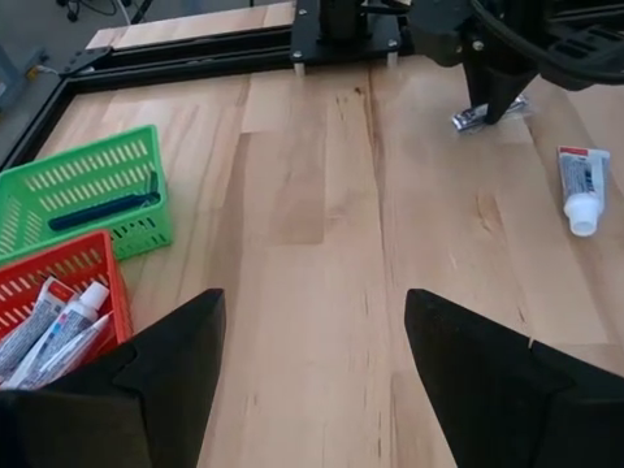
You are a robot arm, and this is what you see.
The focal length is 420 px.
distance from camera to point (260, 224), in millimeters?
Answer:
Seen from the camera, point (260, 224) lies at a depth of 364 mm.
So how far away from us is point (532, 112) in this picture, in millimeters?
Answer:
From where the picture was taken, point (532, 112) is about 412 mm away.
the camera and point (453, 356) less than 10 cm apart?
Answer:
yes
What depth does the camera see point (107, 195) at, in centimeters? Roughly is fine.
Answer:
Relative to the camera, point (107, 195) sits at a depth of 40 cm.
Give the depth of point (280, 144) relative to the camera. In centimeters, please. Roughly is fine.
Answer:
In this image, the depth of point (280, 144) is roughly 43 cm.
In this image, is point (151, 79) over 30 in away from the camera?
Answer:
no
